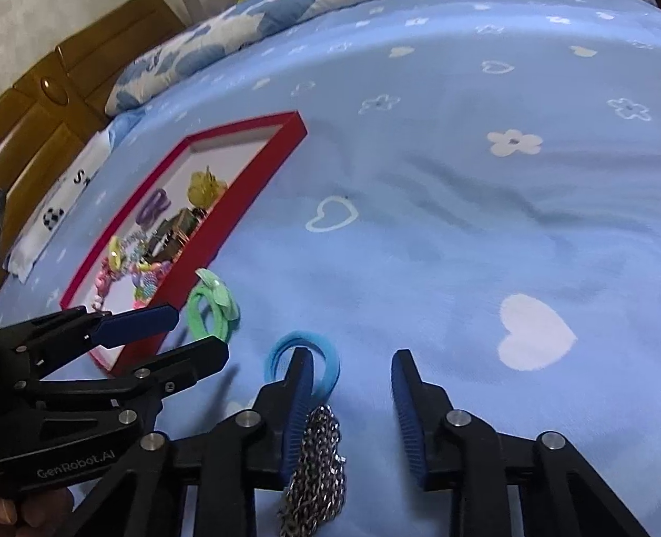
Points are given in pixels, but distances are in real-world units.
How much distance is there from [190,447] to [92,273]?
0.360 meters

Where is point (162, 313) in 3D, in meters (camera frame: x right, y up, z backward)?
(-0.106, -0.028, -0.183)

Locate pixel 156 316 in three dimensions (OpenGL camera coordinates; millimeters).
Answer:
(-108, -29, -179)

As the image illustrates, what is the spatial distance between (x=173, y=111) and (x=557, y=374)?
0.866m

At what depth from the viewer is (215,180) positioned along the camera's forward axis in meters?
0.296

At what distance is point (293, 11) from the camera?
0.724 metres

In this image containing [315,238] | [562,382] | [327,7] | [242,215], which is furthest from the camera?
[327,7]

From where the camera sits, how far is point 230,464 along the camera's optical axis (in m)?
0.062

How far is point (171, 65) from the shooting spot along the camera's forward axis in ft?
3.043

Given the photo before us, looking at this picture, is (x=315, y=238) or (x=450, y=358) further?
(x=315, y=238)

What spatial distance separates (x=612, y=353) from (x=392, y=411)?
0.099m

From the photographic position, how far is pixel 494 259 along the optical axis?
0.483 ft

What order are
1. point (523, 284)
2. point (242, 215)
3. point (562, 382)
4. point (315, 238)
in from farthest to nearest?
1. point (242, 215)
2. point (315, 238)
3. point (523, 284)
4. point (562, 382)

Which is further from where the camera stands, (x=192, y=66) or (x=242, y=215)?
(x=192, y=66)

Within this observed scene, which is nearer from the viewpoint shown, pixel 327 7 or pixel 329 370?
pixel 329 370

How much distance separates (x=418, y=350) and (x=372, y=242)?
7.4cm

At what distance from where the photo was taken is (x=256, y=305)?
19.1 cm

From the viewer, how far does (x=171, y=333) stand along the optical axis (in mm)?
208

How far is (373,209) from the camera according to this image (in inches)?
8.04

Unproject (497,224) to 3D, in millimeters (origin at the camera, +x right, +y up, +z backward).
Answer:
(90, 24, -159)

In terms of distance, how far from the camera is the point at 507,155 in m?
0.186

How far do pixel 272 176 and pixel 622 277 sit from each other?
0.269 metres

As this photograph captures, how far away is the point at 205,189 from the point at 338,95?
17.9cm
